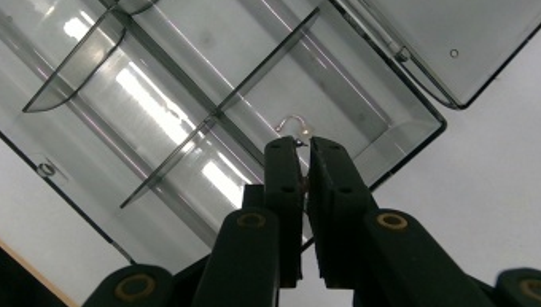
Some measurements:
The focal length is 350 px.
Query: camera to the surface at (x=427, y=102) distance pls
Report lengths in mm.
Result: 115 millimetres.
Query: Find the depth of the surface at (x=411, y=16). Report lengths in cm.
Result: I'd estimate 15.1 centimetres.
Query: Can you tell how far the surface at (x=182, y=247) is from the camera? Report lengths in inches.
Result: The camera is 7.0 inches from the surface at (x=182, y=247).
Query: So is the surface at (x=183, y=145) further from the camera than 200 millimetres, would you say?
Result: nope
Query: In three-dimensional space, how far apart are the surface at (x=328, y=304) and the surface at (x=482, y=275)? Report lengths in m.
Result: It's about 0.078 metres.
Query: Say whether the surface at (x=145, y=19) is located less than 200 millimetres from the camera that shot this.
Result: yep
